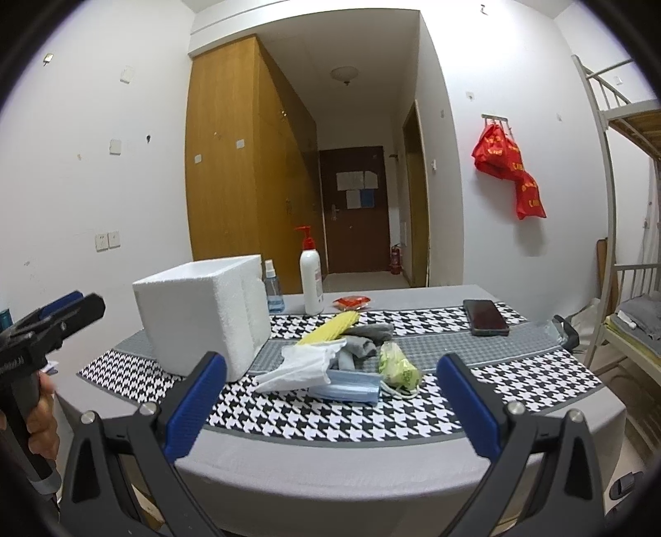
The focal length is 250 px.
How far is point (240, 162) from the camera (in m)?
1.476
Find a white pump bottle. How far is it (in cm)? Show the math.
Location: (311, 281)
Endpoints: (307, 226), (314, 314)
Apparent size = √((314 - 307)² + (314 - 226)²) = 88 px
Physical size ≈ 19.9 cm
Distance = focal length × physical size / apparent size = 250 × 19.9 / 88 = 56.5 cm
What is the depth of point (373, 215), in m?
3.893
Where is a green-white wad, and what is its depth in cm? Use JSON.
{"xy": [399, 366], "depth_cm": 29.3}
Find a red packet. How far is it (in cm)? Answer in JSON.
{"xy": [351, 302], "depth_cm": 56.7}
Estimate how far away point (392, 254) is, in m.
3.868
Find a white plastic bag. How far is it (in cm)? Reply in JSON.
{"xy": [302, 366], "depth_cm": 28.6}
